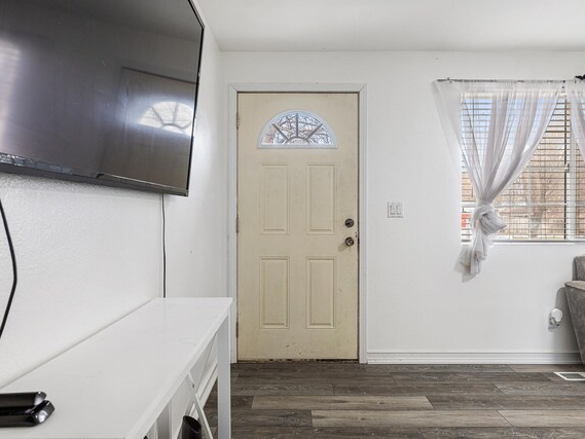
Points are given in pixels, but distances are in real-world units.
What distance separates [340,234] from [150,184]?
5.90 feet

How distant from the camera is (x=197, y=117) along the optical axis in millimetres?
2286

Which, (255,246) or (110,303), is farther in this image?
(255,246)

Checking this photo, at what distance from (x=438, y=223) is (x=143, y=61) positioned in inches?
93.9

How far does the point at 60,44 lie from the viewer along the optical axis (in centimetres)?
84

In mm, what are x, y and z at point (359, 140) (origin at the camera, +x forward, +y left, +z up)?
(2984, -510, 603)

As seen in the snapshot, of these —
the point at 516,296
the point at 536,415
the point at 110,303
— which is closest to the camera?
the point at 110,303

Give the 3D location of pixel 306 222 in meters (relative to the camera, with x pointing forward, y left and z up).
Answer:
(3.01, -0.11, -0.02)

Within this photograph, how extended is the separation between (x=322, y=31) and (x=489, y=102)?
136cm

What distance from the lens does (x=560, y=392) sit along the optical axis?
8.10 feet

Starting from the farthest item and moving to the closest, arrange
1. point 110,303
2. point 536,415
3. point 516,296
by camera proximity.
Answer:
1. point 516,296
2. point 536,415
3. point 110,303

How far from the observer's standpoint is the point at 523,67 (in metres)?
2.95

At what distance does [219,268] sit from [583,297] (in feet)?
8.40

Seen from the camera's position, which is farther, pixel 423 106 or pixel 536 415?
pixel 423 106

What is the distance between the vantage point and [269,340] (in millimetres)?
3016

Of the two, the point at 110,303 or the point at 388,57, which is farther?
the point at 388,57

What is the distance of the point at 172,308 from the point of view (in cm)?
142

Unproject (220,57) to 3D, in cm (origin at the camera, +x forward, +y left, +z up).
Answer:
(295, 54, 122)

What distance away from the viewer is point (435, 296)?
2.98 metres

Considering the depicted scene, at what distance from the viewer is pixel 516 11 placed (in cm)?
237

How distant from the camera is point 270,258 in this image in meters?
3.02

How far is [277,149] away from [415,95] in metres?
1.13

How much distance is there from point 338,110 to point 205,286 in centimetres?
163
